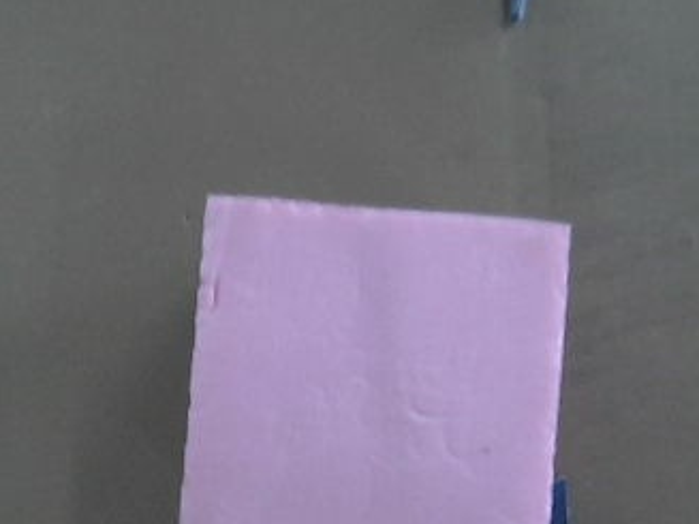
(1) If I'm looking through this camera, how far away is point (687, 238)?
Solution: 25.8 cm.
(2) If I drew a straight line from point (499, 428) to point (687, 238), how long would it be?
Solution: 9.9 cm.
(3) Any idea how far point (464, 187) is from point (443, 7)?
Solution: 4.7 cm.
